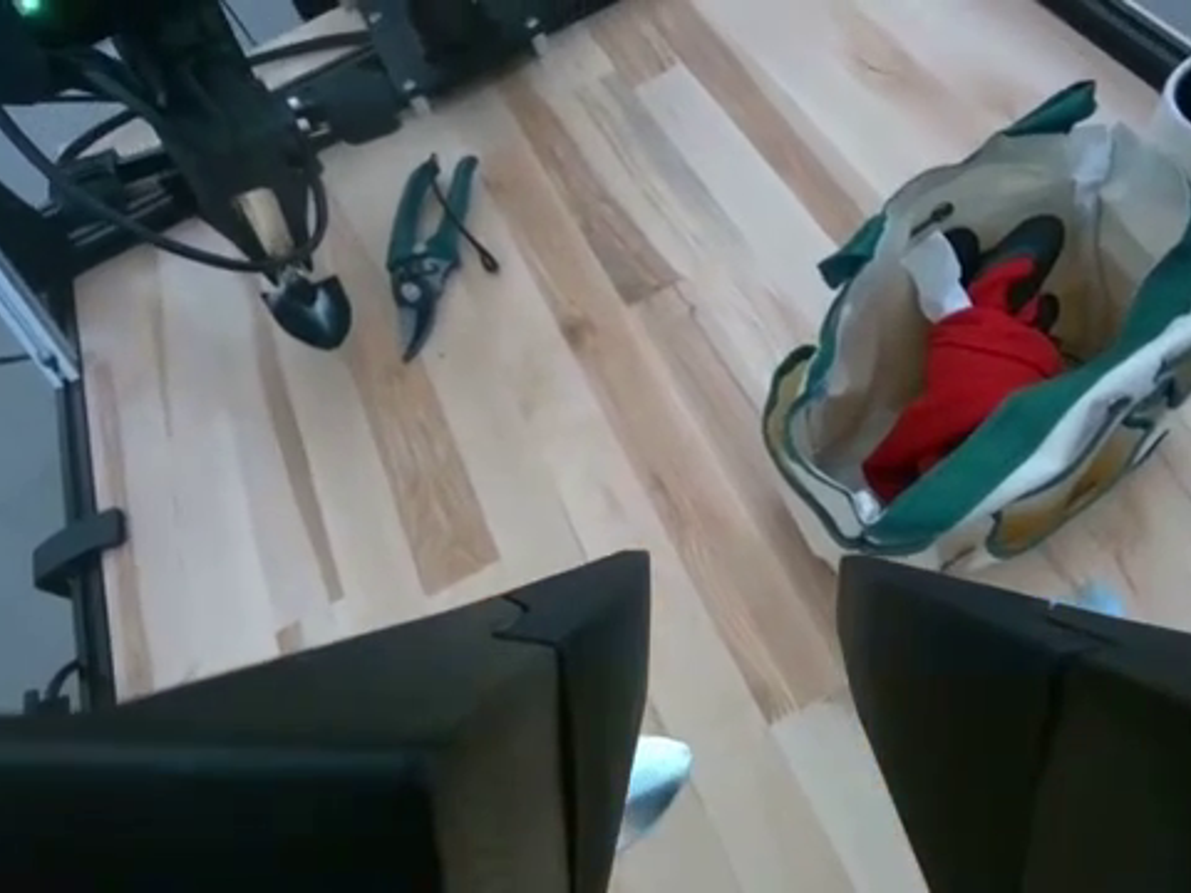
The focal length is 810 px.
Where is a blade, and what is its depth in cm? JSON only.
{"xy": [303, 303], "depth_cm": 46.8}
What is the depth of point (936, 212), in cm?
34.3
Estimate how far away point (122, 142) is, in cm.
67.3
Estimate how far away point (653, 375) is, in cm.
47.9
